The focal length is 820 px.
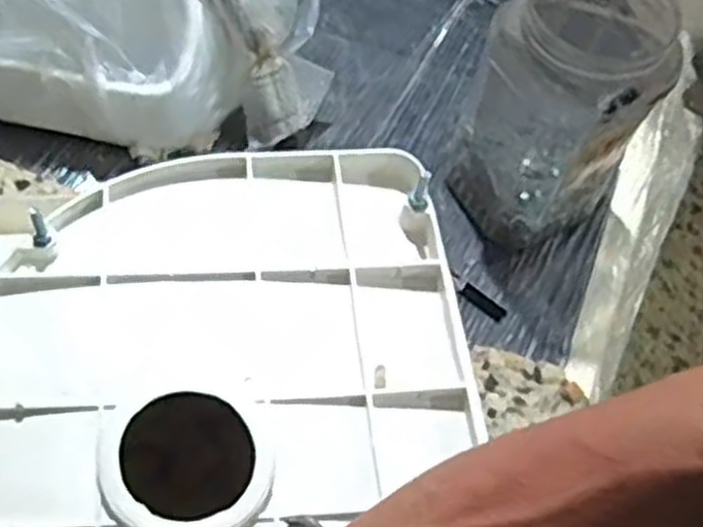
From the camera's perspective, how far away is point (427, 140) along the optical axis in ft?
3.459

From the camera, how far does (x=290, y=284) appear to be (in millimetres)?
597

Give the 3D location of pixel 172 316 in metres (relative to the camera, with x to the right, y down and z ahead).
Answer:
(-0.127, 0.038, 0.567)

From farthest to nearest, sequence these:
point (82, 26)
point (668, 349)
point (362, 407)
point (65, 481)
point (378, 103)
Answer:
1. point (668, 349)
2. point (378, 103)
3. point (82, 26)
4. point (362, 407)
5. point (65, 481)

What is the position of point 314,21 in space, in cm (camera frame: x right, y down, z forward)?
(-5.5, -33.4, 115.5)

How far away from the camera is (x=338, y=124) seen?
1.052m

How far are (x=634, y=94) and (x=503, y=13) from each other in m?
0.146

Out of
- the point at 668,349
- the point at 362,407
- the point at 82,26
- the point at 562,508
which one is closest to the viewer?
the point at 562,508

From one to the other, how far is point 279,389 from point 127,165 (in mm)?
527

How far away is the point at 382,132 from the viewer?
3.464ft

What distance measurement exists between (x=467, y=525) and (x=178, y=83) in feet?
2.409

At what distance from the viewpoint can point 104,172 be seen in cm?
100.0

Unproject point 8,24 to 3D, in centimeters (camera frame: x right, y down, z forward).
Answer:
(-38.1, -26.6, 88.7)

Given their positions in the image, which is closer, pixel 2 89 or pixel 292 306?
pixel 292 306

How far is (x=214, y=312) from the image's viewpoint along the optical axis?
0.574 m

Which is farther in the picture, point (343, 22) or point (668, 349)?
point (668, 349)

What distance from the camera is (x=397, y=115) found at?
1075 millimetres

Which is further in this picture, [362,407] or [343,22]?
[343,22]

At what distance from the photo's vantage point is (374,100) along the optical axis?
1083 mm

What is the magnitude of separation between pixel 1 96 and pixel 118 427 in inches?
23.47

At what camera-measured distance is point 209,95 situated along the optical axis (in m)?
0.969

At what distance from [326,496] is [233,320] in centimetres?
14.1

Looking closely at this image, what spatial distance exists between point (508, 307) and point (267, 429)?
0.453 metres
